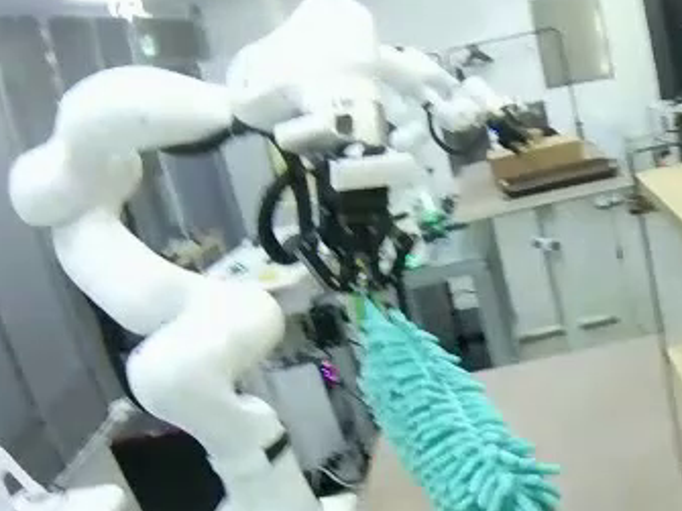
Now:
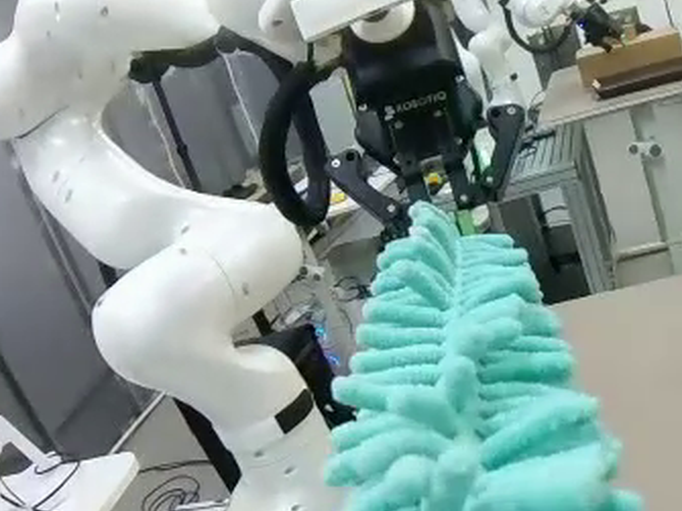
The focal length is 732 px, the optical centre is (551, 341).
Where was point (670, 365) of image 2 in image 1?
[560, 418]
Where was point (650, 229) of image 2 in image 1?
[549, 314]
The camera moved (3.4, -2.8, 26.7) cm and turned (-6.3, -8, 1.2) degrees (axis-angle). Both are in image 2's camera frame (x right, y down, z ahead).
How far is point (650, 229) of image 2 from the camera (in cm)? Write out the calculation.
Match in image 1: (549, 314)
Lens distortion: small
With the camera's turn undone = (549, 314) rotated by (6.3, 8, -1.2) degrees = (651, 231)
Disparity in y = 231 - 229 = 2 px, too small to triangulate
Depth ≈ 352.3 cm
